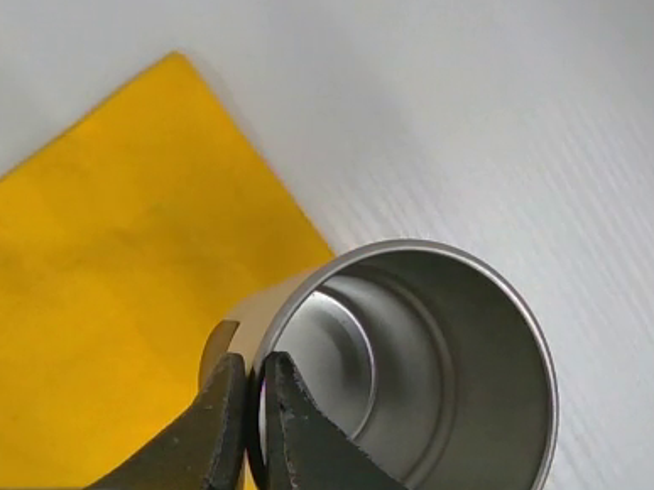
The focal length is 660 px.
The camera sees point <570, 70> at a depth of 0.280 m.
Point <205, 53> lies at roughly 0.257 m from the camera.
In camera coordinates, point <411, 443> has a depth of 0.189 m.
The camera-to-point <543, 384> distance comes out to 0.164 m.
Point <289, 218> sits 0.263 m from the camera.
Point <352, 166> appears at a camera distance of 0.268 m.
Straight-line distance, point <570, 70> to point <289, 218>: 0.130 m.
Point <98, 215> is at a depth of 0.251 m.
